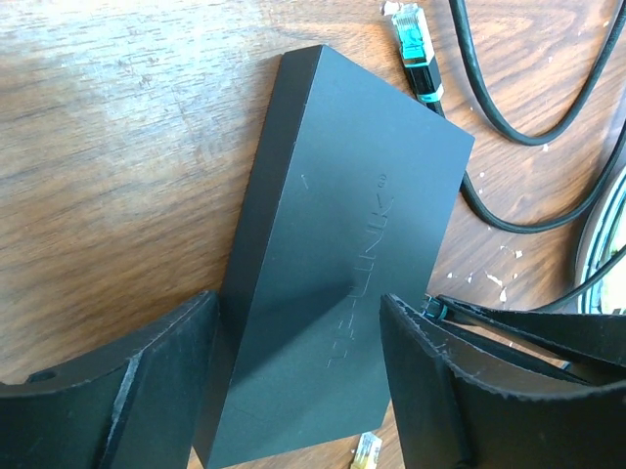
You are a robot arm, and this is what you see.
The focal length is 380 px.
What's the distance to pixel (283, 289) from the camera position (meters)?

0.140 m.

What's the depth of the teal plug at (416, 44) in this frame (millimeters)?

161 mm.

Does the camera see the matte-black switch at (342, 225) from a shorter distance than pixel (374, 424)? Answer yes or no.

Yes.

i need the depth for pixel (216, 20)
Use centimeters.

12.6 cm.

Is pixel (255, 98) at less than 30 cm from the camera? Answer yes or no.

Yes.

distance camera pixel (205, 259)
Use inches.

5.7 in.

